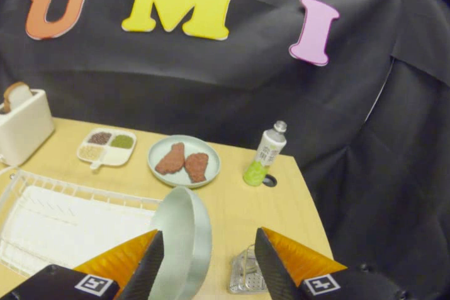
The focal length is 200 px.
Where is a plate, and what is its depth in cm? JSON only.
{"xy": [175, 179], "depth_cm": 51.1}
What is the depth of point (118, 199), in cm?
40.8
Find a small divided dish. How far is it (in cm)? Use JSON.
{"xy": [106, 148], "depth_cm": 55.6}
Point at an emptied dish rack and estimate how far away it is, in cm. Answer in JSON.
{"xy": [58, 222], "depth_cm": 30.5}
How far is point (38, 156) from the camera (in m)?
0.441
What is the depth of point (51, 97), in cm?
59.9
